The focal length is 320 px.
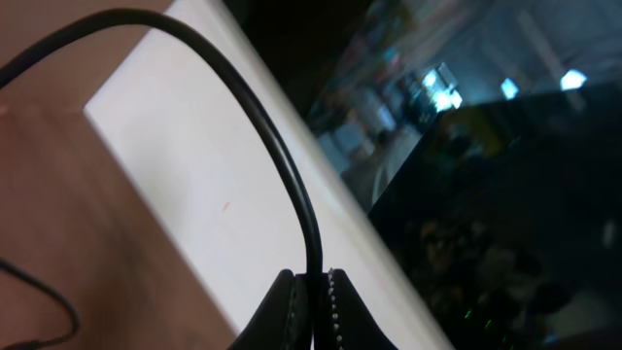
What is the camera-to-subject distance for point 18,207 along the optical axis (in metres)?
0.49

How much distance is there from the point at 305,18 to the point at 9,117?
0.56 meters

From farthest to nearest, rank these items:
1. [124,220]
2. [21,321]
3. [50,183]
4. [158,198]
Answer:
[158,198] → [124,220] → [50,183] → [21,321]

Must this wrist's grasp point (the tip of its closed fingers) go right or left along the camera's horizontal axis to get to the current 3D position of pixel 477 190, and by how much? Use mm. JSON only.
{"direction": "right", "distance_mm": 512}

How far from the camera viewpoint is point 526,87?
3.251 ft

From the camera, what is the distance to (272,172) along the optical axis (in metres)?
0.59

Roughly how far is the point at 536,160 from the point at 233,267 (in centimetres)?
92.3

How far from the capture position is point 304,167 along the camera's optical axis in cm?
57.6

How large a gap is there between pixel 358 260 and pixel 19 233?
0.54m

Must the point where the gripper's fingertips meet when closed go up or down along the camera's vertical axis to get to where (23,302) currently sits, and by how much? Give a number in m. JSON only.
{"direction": "down", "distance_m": 0.144}

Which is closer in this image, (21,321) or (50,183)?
(21,321)

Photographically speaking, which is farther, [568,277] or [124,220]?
[568,277]

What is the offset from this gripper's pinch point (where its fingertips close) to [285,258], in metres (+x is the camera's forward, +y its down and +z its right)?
(0.529, 0.129, -0.054)

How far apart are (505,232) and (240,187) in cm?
85.2

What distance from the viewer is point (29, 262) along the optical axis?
0.47m

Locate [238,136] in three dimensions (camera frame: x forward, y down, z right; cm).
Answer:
(59.3, -7.3, -14.0)

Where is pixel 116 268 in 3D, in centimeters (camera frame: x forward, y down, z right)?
(56.0, 16.7, -35.3)

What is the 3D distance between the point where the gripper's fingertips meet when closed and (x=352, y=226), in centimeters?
48.9

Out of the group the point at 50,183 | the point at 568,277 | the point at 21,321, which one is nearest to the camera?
the point at 21,321

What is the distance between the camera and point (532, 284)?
1001 millimetres

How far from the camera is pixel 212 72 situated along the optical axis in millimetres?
577

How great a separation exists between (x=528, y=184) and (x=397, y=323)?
2.198 feet

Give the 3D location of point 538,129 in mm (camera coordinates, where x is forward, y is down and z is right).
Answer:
(954, -140, 689)

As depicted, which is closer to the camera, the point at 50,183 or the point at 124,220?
the point at 50,183

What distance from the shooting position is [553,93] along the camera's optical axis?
0.99 m

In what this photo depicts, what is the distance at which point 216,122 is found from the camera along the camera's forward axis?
59.9 cm

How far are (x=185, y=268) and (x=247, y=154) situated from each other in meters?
0.29
